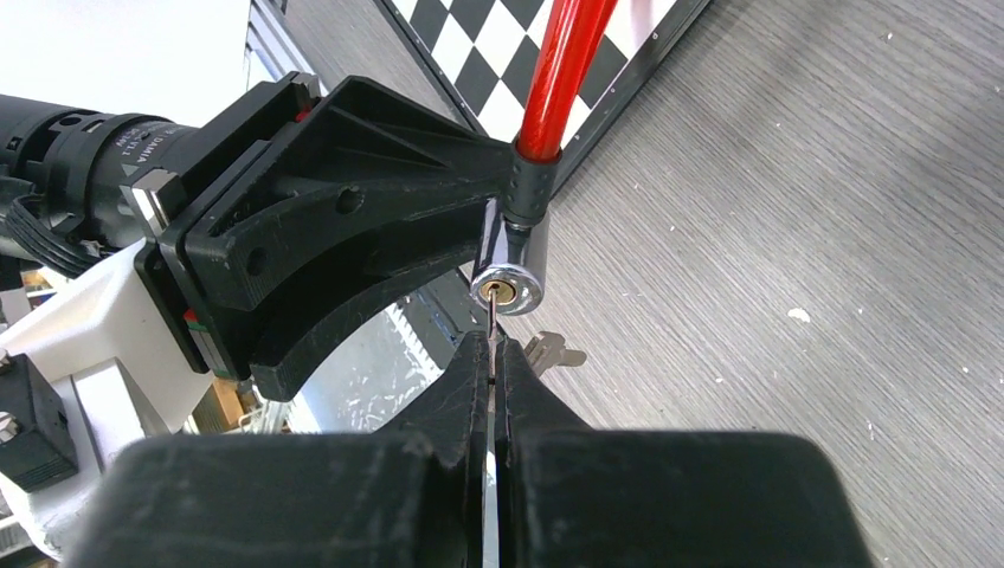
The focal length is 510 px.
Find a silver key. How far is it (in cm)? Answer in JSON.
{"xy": [545, 349], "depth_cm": 16.5}
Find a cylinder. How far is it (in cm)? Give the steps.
Location: (510, 260)
Endpoints: (502, 313), (520, 225)
Size in the image = √((520 - 502)² + (313 - 225)²) = 90 px
Physical size ≈ 3.0 cm
Depth = focal length · physical size / size in the image = 510 · 3.0 / 90 = 17.0 cm
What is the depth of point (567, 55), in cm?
13.1
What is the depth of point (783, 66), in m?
0.246
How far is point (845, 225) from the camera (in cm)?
24.3
